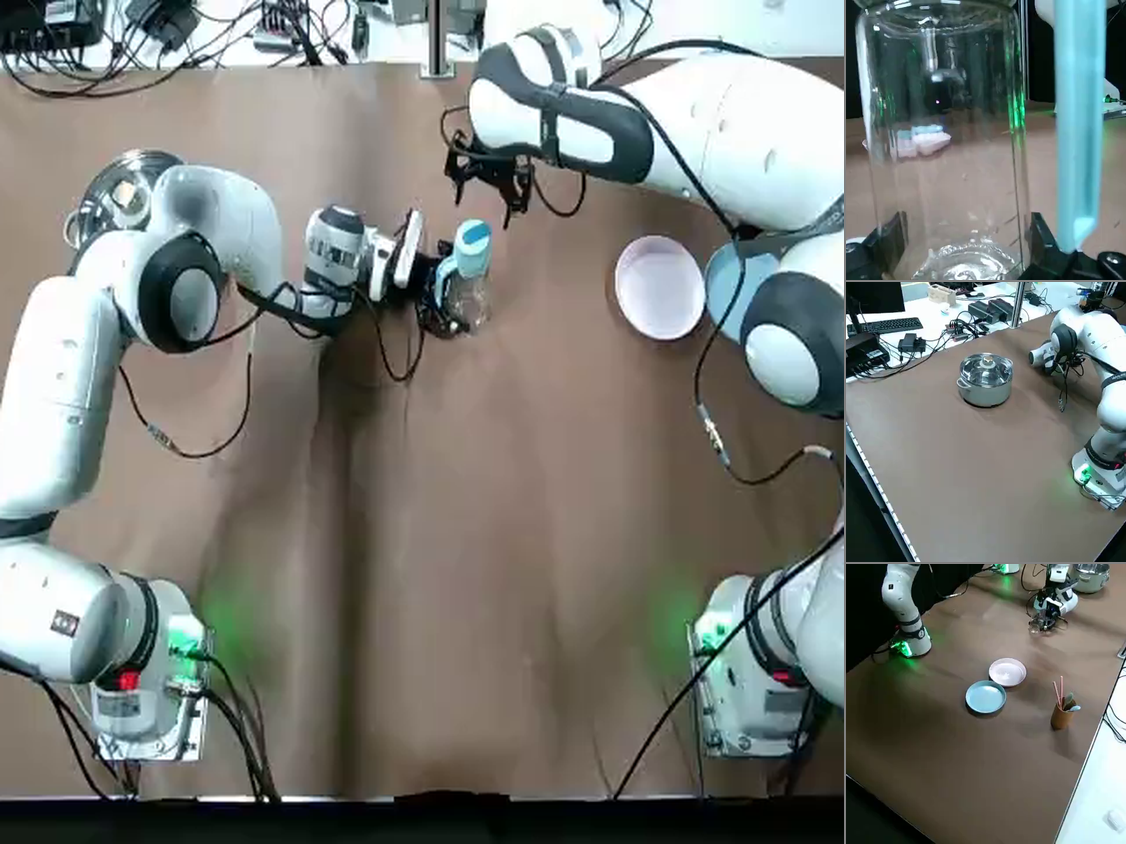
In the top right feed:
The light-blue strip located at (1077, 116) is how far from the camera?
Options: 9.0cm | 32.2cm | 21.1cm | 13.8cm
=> 9.0cm
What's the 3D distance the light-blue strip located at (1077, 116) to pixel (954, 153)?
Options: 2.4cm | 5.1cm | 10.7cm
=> 5.1cm
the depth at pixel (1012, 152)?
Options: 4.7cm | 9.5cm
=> 9.5cm
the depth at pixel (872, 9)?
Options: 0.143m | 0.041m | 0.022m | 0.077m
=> 0.077m
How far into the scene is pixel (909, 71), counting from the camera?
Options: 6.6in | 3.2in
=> 3.2in
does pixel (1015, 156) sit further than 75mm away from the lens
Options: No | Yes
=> Yes
